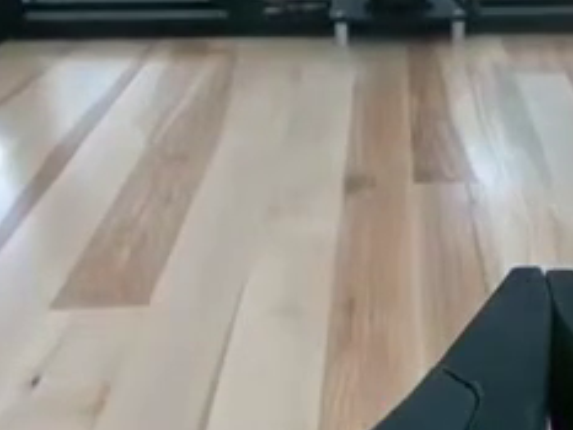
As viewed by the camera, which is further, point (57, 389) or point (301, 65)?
point (301, 65)

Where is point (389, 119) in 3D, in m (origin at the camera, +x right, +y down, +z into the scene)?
(0.076, -0.070, 0.575)

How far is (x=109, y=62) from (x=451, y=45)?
0.970 ft

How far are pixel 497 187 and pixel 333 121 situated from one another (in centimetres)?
15.0

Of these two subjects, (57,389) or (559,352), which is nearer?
(559,352)

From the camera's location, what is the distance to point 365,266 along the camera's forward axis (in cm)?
42.0

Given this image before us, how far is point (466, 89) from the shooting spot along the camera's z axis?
0.61 metres

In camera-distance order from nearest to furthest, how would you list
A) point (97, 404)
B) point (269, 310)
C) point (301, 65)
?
point (97, 404)
point (269, 310)
point (301, 65)

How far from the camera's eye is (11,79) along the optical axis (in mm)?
698

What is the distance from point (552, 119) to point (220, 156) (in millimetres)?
235

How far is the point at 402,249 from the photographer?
0.43 meters

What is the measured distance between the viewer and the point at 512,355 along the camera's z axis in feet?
0.24

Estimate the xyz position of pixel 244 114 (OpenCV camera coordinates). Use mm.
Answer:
(-27, -74, 599)

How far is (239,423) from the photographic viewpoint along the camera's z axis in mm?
336

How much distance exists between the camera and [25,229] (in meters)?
0.48

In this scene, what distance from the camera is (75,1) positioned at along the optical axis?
2.661ft

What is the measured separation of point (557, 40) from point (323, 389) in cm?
47.7

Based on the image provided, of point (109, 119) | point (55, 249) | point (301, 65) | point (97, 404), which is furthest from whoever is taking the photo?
point (301, 65)

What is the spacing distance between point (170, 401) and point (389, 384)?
9.0cm

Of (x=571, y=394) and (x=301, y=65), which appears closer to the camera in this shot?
(x=571, y=394)

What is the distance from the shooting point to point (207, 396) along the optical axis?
0.35 metres

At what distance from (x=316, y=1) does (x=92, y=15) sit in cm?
20.5

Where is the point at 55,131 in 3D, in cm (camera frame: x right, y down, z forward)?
(-15.5, -6.0, 59.8)
